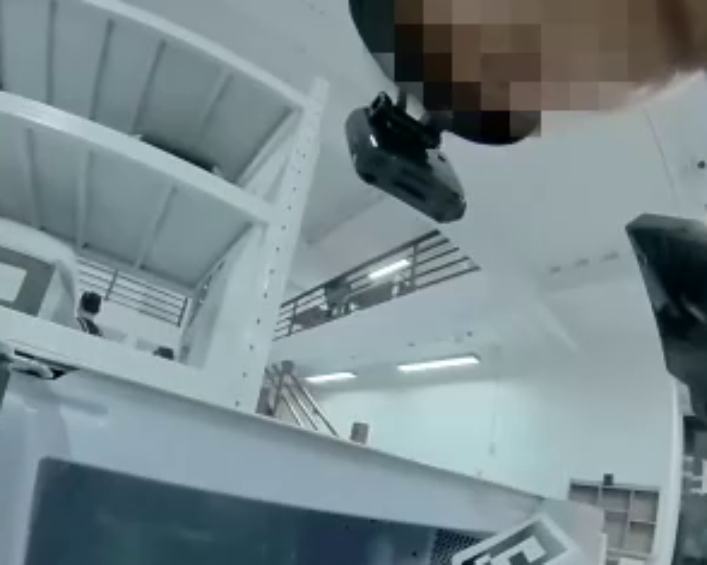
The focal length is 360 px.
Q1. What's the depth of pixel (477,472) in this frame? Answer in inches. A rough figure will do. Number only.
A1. 147

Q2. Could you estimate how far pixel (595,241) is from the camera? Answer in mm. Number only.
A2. 2710

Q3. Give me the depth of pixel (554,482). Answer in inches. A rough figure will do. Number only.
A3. 124

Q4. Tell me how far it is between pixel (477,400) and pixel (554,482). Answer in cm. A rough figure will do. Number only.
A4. 133

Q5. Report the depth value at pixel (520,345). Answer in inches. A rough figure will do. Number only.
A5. 168

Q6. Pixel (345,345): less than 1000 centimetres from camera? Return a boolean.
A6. True

